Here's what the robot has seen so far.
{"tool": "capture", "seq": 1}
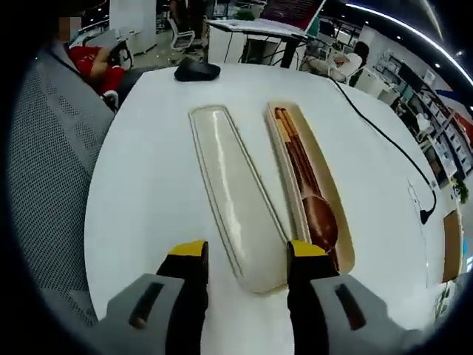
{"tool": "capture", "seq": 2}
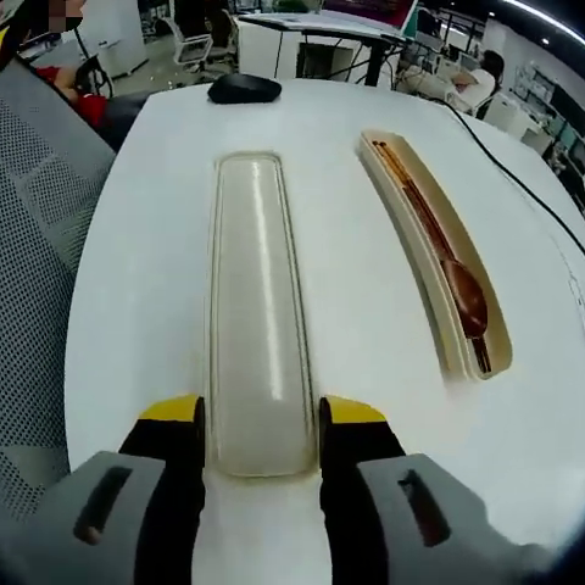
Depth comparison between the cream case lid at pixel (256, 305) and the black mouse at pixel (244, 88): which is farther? The black mouse sits farther back.
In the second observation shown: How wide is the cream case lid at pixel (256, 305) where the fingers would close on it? Roughly 51 millimeters.
